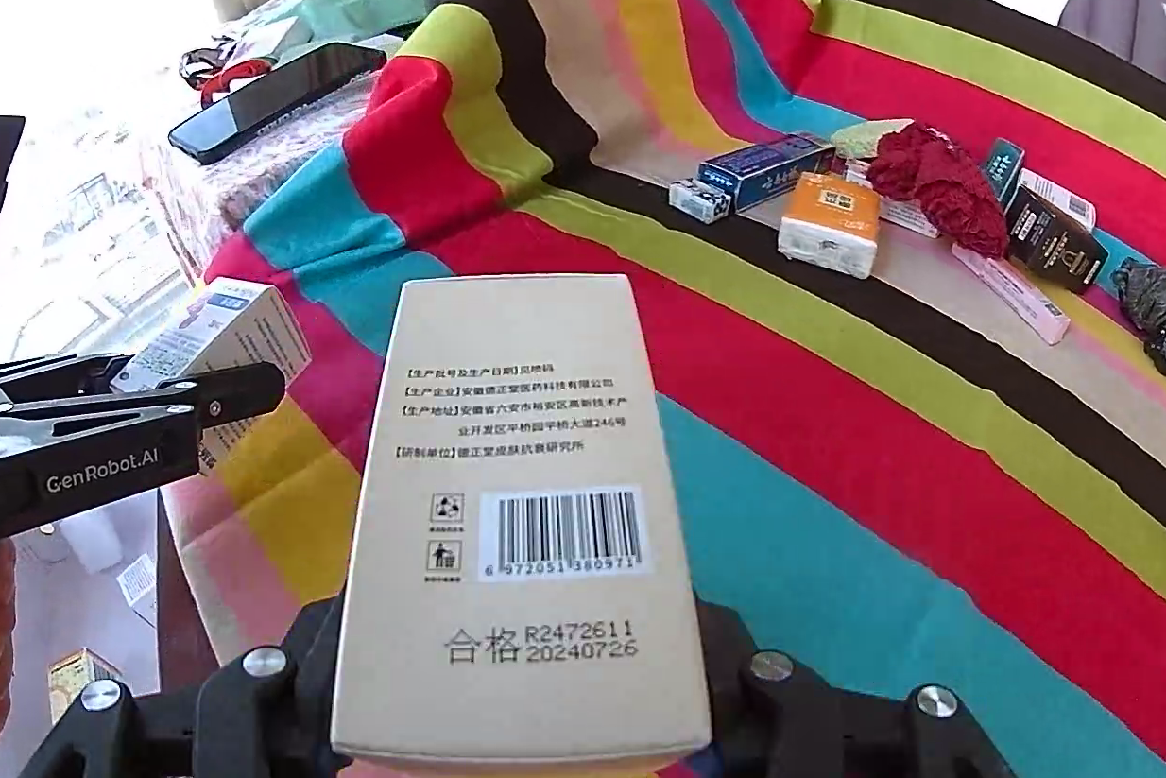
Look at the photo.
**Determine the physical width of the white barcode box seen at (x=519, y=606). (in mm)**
Something like 49 millimetres.

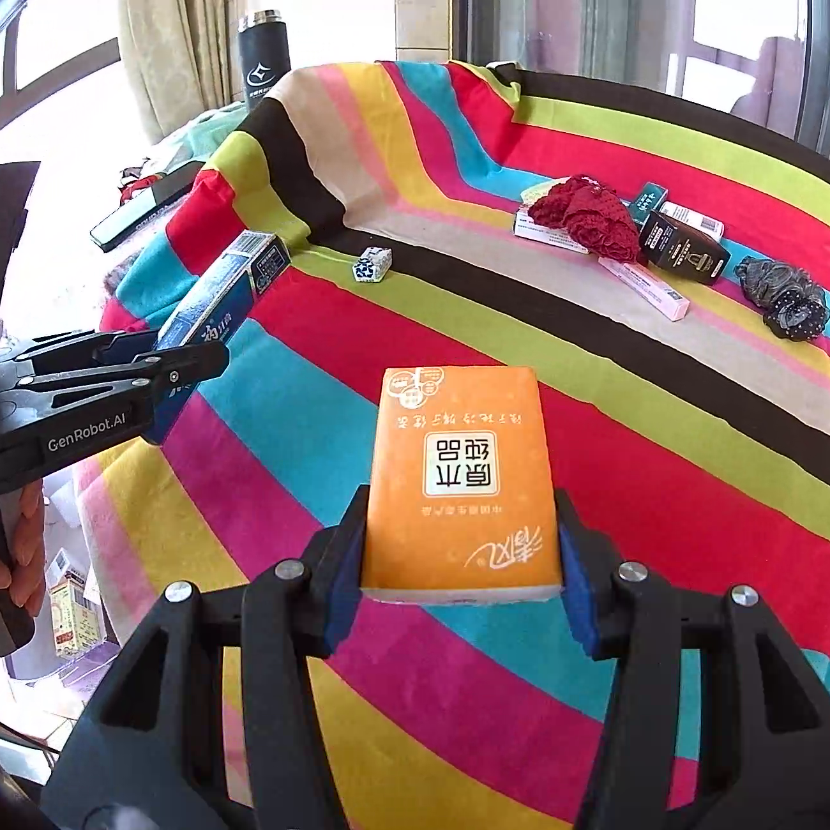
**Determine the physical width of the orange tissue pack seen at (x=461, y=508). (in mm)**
Something like 50 millimetres.

